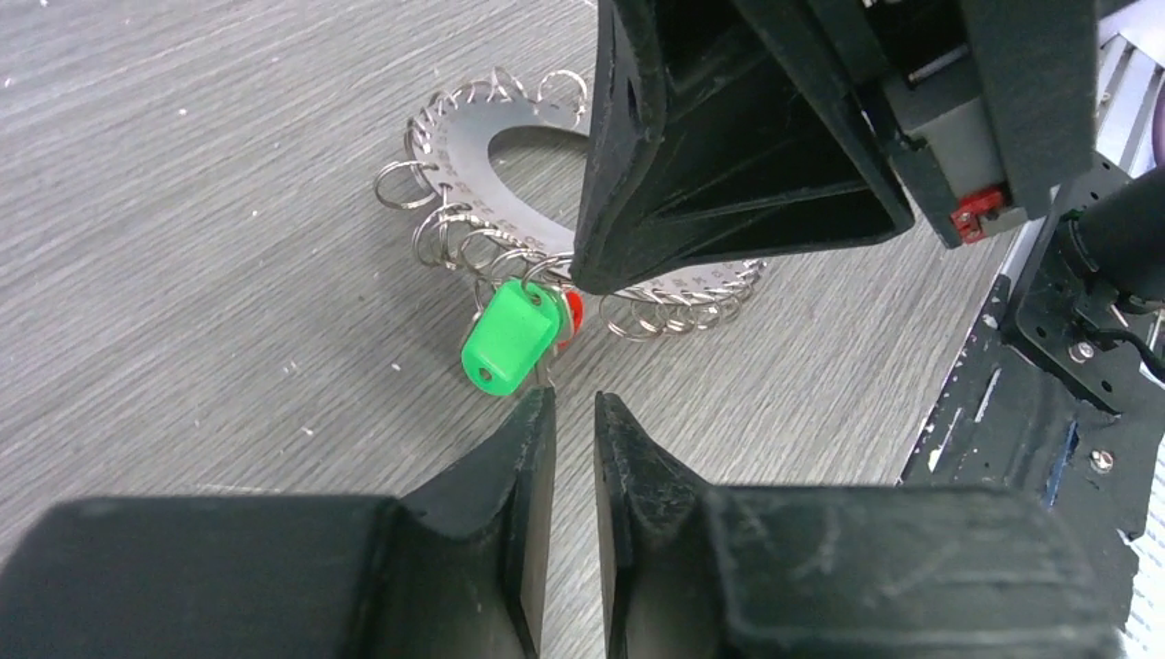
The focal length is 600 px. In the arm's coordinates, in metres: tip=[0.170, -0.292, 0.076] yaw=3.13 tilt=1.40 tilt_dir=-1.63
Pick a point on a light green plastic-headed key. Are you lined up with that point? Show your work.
Light green plastic-headed key: pixel (519, 323)
Spot straight below the gripper: (523, 472)
Gap right in the picture ≈ -0.011 m
Gap up in the picture ≈ 0.032 m
Picture right, in the arm's axes = (cos(yaw), sin(yaw)) = (cos(3.13), sin(3.13)) = (-1.000, 0.012)
Picture up, in the arm's axes = (-sin(yaw), cos(yaw)) = (-0.012, -1.000)
Move = gap right · picture right + gap up · picture up = -0.011 · (-1.000, 0.012) + 0.032 · (-0.012, -1.000) = (0.011, -0.032) m
Goal = tip + move = (0.170, -0.292) + (0.011, -0.032) = (0.181, -0.324) m
Distance to move = √(0.011² + (-0.032)²) = 0.034 m
Lined up (within 0.02 m)? 0.034 ≥ 0.02, so no
